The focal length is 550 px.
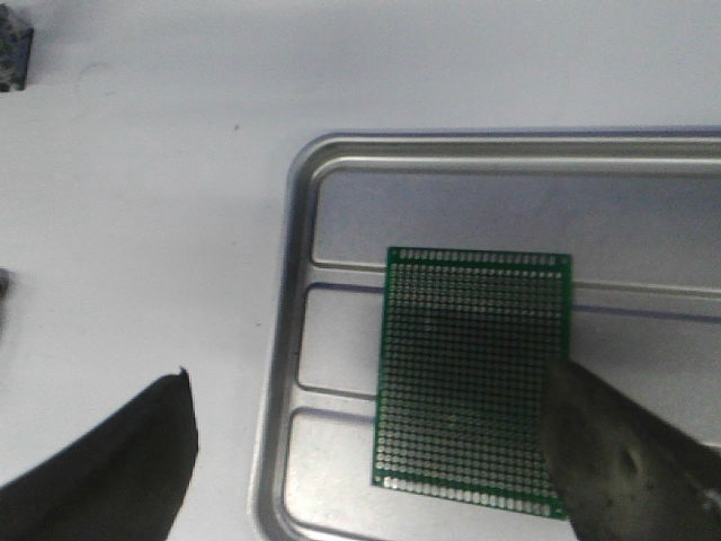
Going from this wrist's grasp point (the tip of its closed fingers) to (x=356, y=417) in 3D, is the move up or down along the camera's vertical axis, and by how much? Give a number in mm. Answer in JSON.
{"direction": "down", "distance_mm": 22}

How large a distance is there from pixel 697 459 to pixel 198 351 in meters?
0.173

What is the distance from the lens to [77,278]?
0.765 feet

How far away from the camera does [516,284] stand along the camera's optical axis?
18.2 centimetres

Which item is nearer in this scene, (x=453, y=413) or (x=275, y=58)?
(x=453, y=413)

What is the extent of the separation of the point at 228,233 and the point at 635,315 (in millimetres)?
146

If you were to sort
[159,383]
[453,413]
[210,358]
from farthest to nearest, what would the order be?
[210,358], [453,413], [159,383]

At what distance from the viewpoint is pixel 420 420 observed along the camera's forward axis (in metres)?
0.182

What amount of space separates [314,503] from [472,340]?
7.5cm

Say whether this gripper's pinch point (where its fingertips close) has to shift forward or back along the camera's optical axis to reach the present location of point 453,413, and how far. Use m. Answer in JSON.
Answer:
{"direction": "forward", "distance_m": 0.063}

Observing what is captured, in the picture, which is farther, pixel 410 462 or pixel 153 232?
pixel 153 232

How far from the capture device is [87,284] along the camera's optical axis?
231 mm

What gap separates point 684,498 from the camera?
69 mm

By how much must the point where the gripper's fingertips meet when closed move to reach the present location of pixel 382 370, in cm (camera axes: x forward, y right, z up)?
(7.2, 0.6, -0.6)

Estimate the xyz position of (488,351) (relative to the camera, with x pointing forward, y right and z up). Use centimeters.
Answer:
(18.0, 4.3, -3.0)

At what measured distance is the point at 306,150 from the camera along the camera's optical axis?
8.04 inches

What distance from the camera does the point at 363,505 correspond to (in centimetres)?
18.2

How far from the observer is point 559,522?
16.6 cm

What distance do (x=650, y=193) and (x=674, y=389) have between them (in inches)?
2.37

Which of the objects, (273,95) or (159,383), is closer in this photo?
(159,383)

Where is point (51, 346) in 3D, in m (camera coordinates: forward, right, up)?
(0.230, -0.126, -0.037)

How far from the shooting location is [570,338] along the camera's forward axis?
175mm

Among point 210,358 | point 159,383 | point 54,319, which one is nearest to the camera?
point 159,383

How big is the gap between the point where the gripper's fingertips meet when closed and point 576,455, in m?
0.040

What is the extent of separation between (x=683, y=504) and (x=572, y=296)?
11.3cm

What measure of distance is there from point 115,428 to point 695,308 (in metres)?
0.160

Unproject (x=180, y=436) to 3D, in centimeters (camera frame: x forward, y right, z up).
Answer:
(10.6, -3.3, -3.4)
